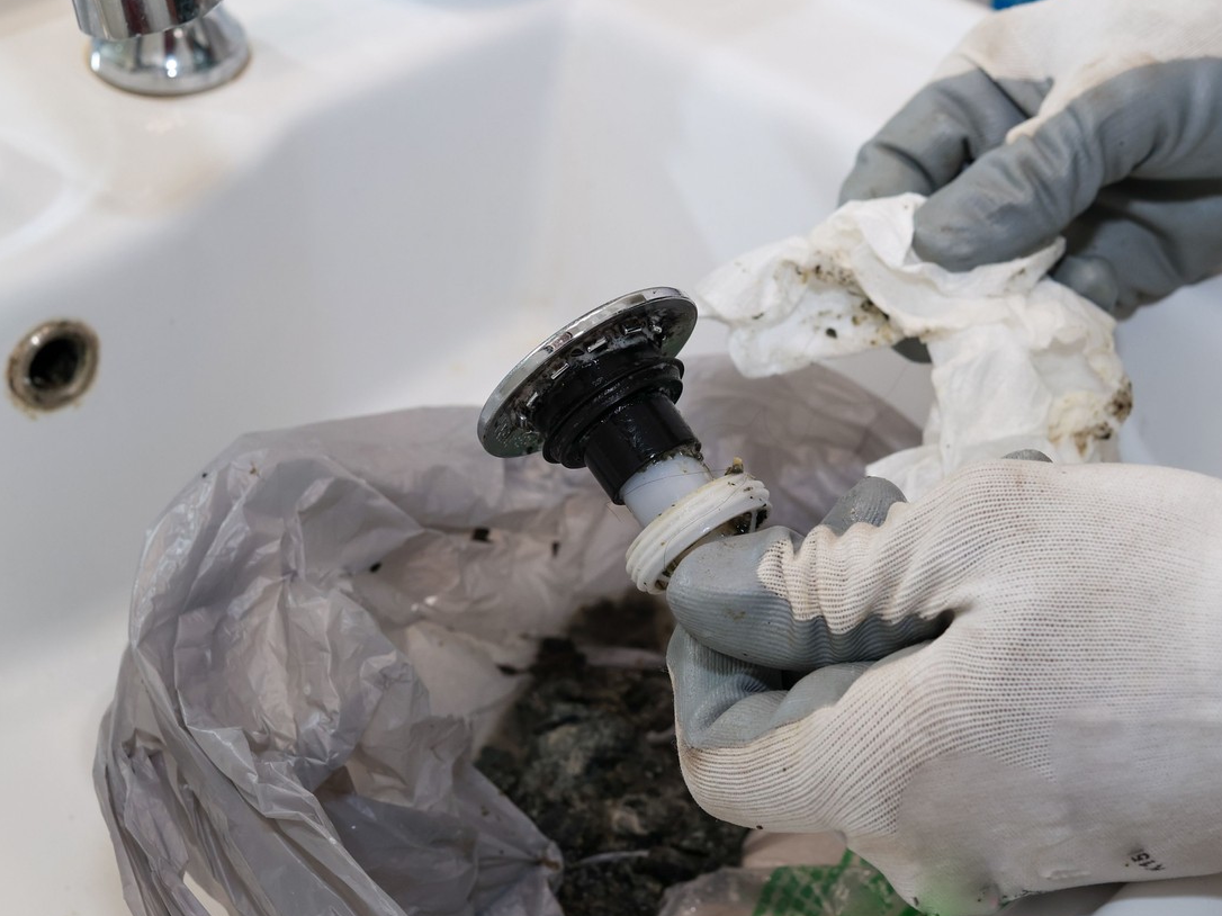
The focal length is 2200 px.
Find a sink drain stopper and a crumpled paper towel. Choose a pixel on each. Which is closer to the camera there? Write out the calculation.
Sink drain stopper: at (625, 428), depth ≈ 49.4 cm
Crumpled paper towel: at (963, 328), depth ≈ 55.3 cm
Depths: 49.4 < 55.3
Answer: sink drain stopper
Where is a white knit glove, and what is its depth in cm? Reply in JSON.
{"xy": [1137, 677], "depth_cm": 44.7}
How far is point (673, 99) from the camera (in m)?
0.69
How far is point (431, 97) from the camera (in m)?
0.68
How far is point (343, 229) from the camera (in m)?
0.67
